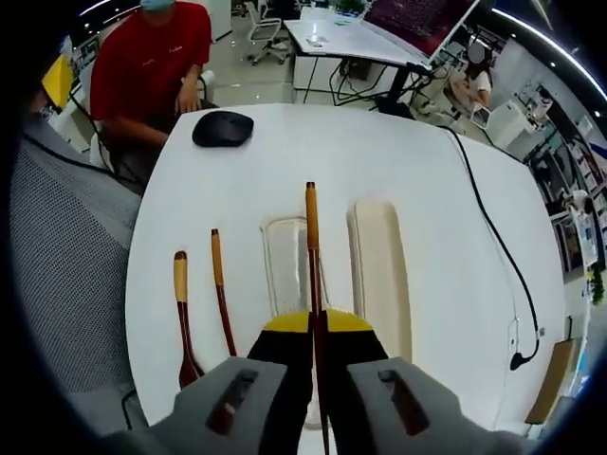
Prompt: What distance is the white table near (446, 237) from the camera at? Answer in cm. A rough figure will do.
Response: ~24 centimeters

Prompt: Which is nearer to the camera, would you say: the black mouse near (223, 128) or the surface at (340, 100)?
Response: the black mouse near (223, 128)

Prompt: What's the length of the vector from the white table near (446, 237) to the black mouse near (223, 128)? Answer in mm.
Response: ~348 millimeters

